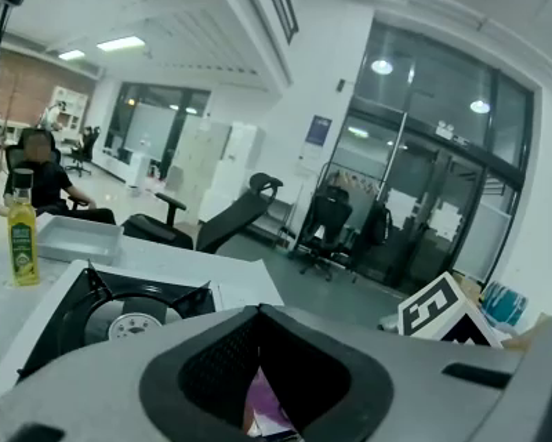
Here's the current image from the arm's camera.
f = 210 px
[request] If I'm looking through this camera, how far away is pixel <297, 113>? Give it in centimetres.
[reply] 306.7 centimetres
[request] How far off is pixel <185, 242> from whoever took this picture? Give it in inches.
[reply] 53.2 inches
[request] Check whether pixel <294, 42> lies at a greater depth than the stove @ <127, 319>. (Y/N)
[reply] Y
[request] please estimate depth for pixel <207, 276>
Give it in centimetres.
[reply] 51.3 centimetres
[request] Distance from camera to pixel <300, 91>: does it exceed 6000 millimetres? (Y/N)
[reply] N
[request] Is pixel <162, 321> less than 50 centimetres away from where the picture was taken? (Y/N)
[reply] Y
